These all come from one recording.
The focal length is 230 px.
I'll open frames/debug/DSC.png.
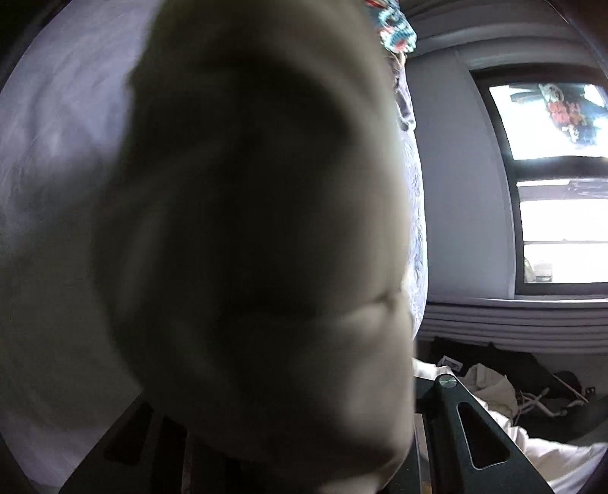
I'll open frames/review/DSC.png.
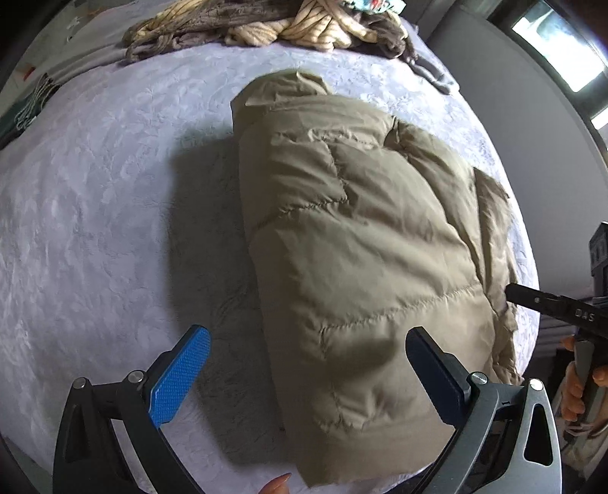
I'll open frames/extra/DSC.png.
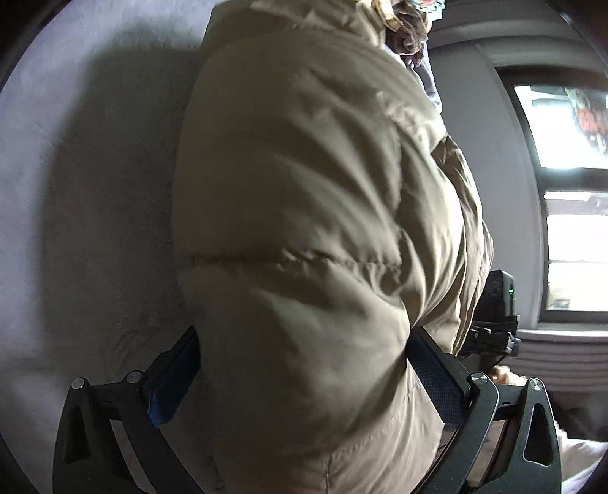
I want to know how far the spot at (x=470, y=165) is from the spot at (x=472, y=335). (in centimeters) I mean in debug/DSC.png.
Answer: 83.9cm.
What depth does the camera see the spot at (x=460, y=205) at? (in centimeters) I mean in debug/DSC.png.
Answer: 96.3cm.
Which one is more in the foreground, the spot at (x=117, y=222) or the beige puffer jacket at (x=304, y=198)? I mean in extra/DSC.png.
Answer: The beige puffer jacket at (x=304, y=198).
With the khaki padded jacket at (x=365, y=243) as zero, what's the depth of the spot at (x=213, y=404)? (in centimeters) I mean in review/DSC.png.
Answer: 5.0cm.
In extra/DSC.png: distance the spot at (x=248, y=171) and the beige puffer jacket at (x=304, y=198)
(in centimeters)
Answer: 2.1cm.
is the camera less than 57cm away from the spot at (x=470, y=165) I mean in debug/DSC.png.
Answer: Nope.
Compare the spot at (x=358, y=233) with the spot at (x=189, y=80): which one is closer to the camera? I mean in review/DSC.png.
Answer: The spot at (x=358, y=233).
